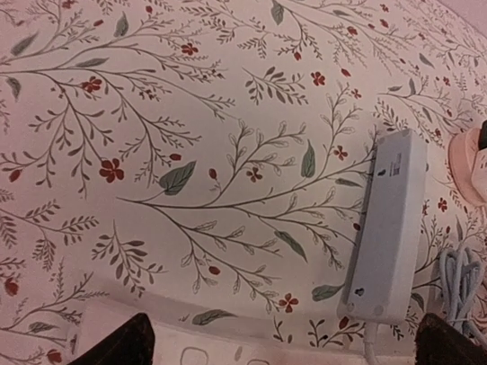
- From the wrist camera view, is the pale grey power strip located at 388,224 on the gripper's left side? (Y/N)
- N.
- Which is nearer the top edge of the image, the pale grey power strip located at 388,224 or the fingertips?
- The pale grey power strip located at 388,224.
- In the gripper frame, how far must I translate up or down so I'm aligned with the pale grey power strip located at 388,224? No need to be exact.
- Down 45 millimeters.
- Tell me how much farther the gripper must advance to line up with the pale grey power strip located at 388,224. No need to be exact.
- 136 millimeters.
